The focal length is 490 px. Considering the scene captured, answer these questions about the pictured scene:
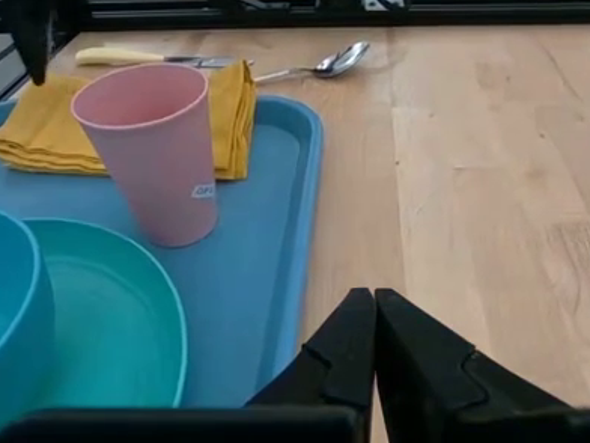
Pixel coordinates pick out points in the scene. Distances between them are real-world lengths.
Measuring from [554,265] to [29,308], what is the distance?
0.304 meters

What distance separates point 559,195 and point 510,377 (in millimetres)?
356

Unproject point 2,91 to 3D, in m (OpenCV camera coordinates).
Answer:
(-0.330, -0.147, 0.571)

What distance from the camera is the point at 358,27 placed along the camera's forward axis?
643mm

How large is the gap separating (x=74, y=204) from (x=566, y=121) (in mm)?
439

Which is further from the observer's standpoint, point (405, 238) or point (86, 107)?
point (405, 238)

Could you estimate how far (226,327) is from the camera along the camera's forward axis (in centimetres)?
30.1

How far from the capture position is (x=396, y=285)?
1.039 ft

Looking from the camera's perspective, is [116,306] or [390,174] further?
[390,174]

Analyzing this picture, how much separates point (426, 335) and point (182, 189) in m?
0.256

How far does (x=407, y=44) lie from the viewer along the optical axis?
23.39 inches

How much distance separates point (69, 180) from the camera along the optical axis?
0.430 metres

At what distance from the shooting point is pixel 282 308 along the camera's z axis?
0.293 meters

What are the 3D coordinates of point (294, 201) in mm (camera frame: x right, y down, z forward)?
(0, -15, 376)

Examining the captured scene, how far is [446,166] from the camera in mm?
407

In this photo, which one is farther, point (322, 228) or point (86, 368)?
point (322, 228)

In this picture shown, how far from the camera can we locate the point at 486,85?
506 mm

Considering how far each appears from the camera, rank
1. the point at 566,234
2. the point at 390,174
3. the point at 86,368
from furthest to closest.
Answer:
1. the point at 390,174
2. the point at 566,234
3. the point at 86,368

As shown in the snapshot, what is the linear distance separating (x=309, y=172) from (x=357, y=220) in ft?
0.182

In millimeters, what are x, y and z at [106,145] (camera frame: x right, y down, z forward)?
(-106, -43, 283)

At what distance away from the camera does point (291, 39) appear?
62.8 centimetres

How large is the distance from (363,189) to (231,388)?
0.193 metres

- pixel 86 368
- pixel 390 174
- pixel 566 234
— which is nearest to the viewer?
pixel 86 368
